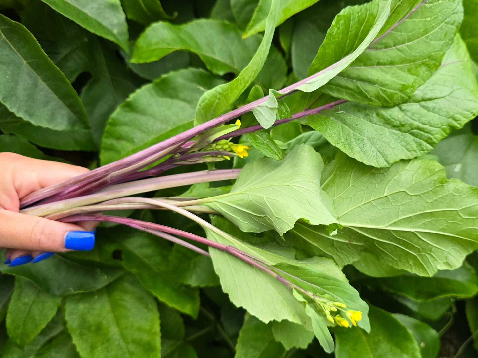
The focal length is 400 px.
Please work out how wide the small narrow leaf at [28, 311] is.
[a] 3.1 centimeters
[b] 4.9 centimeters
a
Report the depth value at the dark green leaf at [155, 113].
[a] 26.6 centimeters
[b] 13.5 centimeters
a
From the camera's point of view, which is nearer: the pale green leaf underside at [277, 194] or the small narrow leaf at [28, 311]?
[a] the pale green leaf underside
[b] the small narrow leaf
a
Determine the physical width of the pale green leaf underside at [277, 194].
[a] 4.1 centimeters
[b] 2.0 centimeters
a
